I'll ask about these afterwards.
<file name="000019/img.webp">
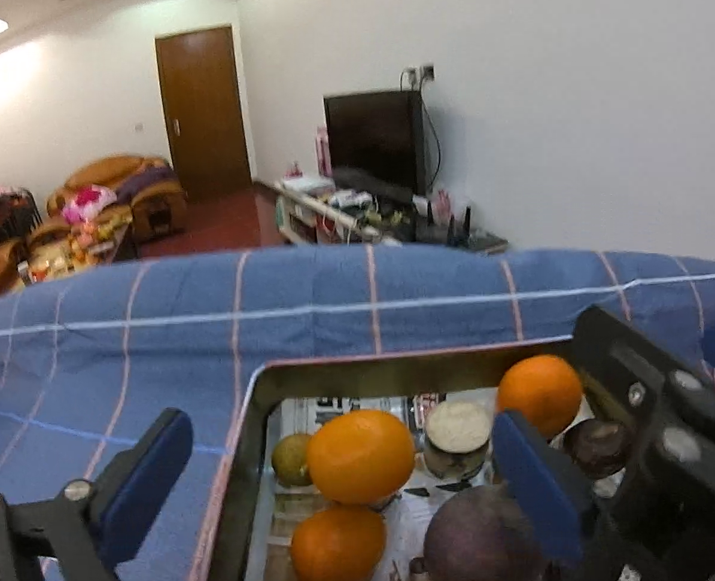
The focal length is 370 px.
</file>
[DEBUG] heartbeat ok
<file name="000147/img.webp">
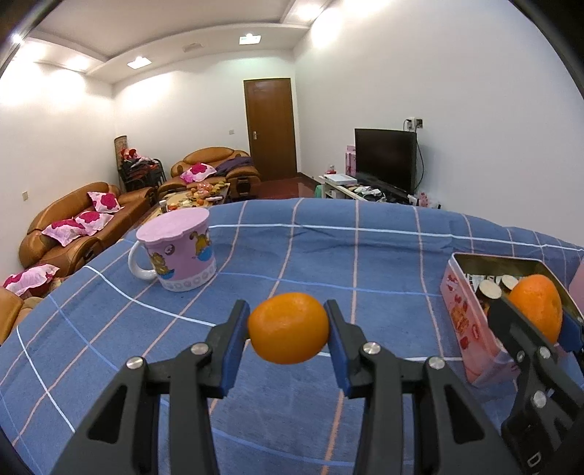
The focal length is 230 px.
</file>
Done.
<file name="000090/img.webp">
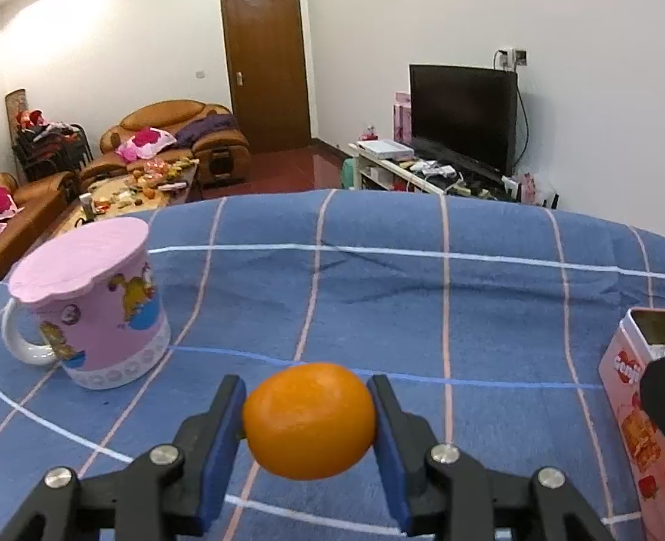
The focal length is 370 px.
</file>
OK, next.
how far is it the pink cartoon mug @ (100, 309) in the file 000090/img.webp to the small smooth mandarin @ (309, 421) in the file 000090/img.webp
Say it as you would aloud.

fifteen centimetres

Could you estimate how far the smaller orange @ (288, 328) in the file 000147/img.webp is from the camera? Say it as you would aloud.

nine centimetres

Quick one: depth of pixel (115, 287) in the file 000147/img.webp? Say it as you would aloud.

twenty-six centimetres

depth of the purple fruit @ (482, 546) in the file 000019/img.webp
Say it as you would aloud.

nine centimetres

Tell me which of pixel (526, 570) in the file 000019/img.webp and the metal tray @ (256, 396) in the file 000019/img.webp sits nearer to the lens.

pixel (526, 570) in the file 000019/img.webp

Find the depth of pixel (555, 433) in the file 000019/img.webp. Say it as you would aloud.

sixteen centimetres

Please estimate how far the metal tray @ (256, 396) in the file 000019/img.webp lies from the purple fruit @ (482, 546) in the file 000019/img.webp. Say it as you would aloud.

twelve centimetres

